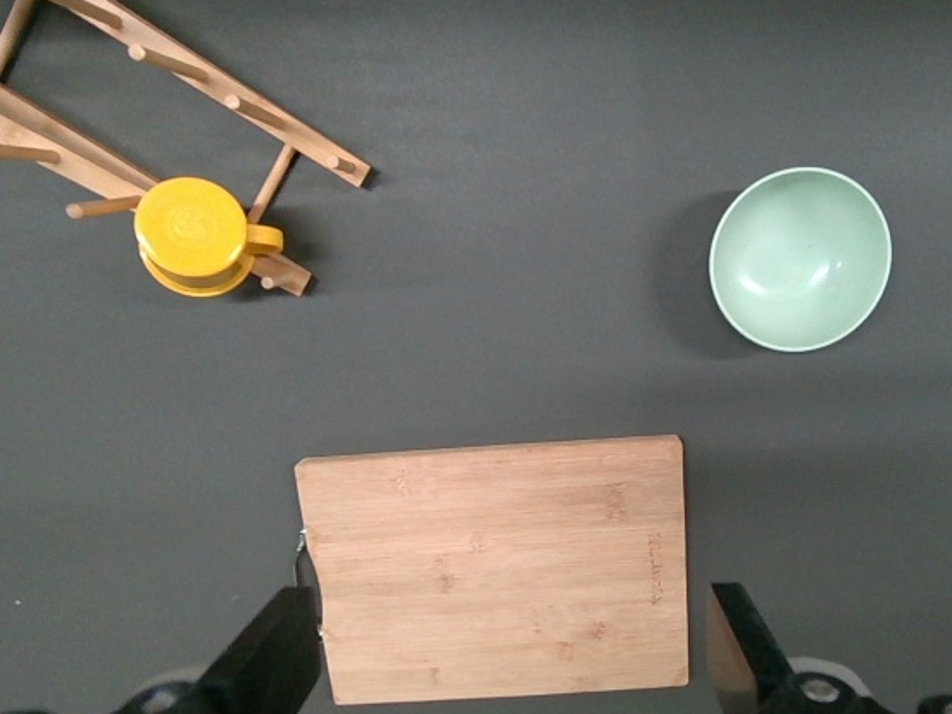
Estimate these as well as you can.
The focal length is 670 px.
<question>Should the end effector go left or right so it's aligned with the wooden cutting board at pixel column 495, row 566?</question>
<answer>Left.</answer>
<question>How much more forward travel do the fingers need to be level with the wooden cutting board at pixel column 495, row 566?</question>
<answer>Around 411 mm.</answer>
